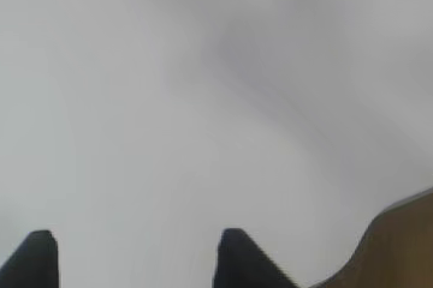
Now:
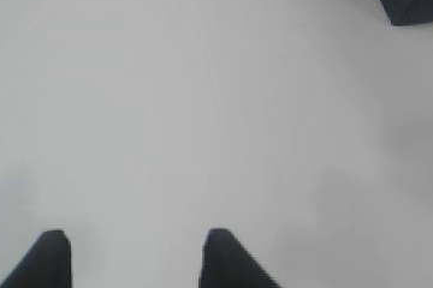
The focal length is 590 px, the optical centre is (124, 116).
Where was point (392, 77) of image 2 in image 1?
out of view
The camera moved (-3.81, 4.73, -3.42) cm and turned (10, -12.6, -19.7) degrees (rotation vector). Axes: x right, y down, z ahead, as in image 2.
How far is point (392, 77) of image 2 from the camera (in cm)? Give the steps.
Same point in image 1: out of view, so can't triangulate
Depth ≈ 48.2 cm
